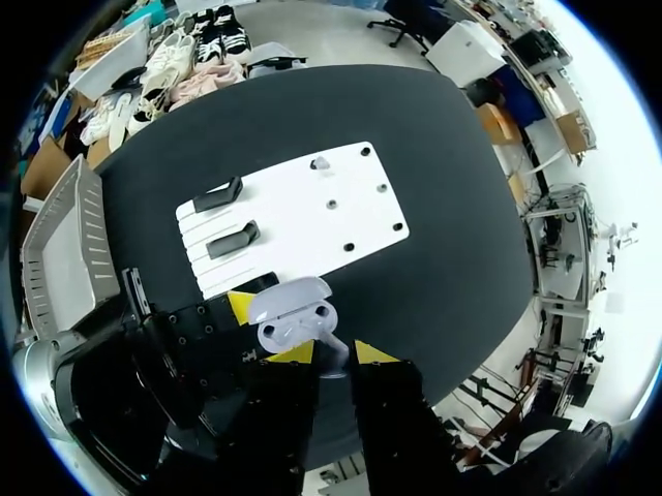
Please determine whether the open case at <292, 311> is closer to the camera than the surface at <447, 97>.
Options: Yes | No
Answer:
Yes
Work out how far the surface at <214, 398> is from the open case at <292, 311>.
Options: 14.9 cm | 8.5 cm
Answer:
8.5 cm
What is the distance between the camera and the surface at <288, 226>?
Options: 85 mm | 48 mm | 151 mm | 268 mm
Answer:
268 mm
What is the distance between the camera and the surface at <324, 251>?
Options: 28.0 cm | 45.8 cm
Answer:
28.0 cm
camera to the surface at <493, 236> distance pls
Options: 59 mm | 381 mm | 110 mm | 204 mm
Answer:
381 mm
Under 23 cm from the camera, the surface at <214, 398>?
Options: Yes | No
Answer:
Yes
